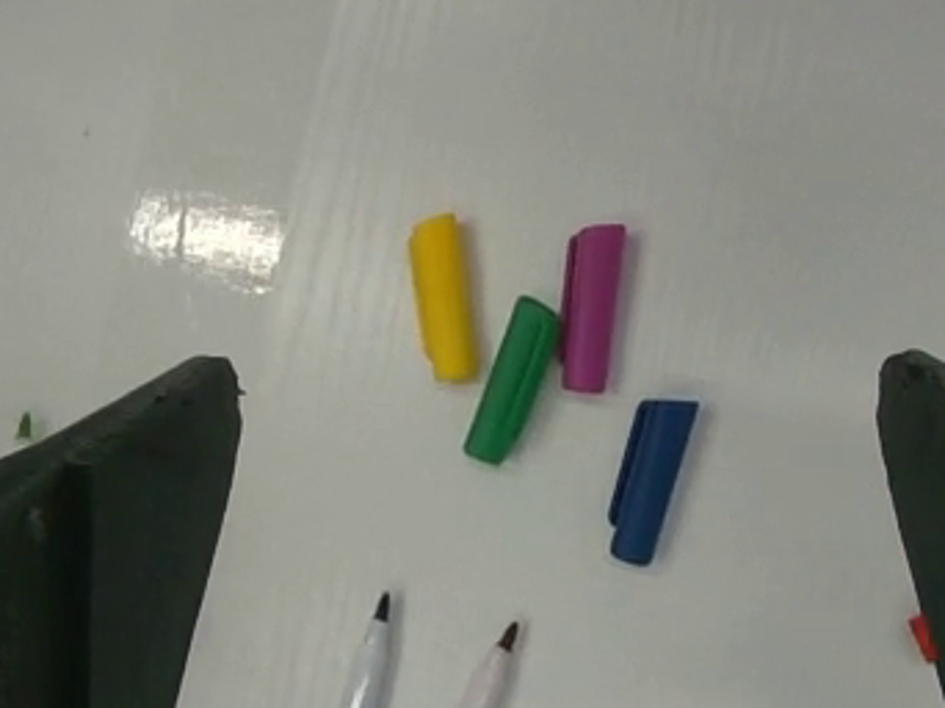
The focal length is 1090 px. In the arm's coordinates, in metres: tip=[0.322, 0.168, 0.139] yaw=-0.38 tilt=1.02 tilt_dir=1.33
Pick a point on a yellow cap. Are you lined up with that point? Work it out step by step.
Yellow cap: pixel (437, 244)
Where the gripper would land if it went straight down: (667, 377)
Gap right in the image: about -0.056 m
Gap up in the image: about 0.033 m
Image right, in the arm's axes = (cos(yaw), sin(yaw)) = (cos(-0.38), sin(-0.38)) = (0.929, -0.371)
Image up, in the arm's axes = (-sin(yaw), cos(yaw)) = (0.371, 0.929)
Move = gap right * image right + gap up * image up = -0.056 * (0.929, -0.371) + 0.033 * (0.371, 0.929) = (-0.040, 0.051) m
Target = tip + move = (0.322, 0.168) + (-0.040, 0.051) = (0.282, 0.219) m
Length of the move = sqrt((-0.040)^2 + 0.051^2) = 0.065 m
Lined up (within 0.02 m)? 0.065 >= 0.02, so no
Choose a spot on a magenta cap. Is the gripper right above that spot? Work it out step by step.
Magenta cap: pixel (595, 247)
Where the gripper would land if it went straight down: (667, 377)
Gap right in the image: about -0.016 m
Gap up in the image: about 0.032 m
Image right, in the arm's axes = (cos(yaw), sin(yaw)) = (cos(-0.38), sin(-0.38)) = (0.929, -0.371)
Image up, in the arm's axes = (-sin(yaw), cos(yaw)) = (0.371, 0.929)
Move = gap right * image right + gap up * image up = -0.016 * (0.929, -0.371) + 0.032 * (0.371, 0.929) = (-0.003, 0.036) m
Target = tip + move = (0.322, 0.168) + (-0.003, 0.036) = (0.319, 0.204) m
Length of the move = sqrt((-0.003)^2 + 0.036^2) = 0.036 m
Lined up (within 0.02 m)? 0.036 >= 0.02, so no
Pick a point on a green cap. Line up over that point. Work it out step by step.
Green cap: pixel (529, 344)
Where the gripper would land if it went straight down: (667, 377)
Gap right in the image: about -0.033 m
Gap up in the image: about 0.008 m
Image right, in the arm's axes = (cos(yaw), sin(yaw)) = (cos(-0.38), sin(-0.38)) = (0.929, -0.371)
Image up, in the arm's axes = (-sin(yaw), cos(yaw)) = (0.371, 0.929)
Move = gap right * image right + gap up * image up = -0.033 * (0.929, -0.371) + 0.008 * (0.371, 0.929) = (-0.028, 0.020) m
Target = tip + move = (0.322, 0.168) + (-0.028, 0.020) = (0.294, 0.188) m
Length of the move = sqrt((-0.028)^2 + 0.020^2) = 0.034 m
Lined up before moving (within 0.02 m)? 0.034 >= 0.02, so no
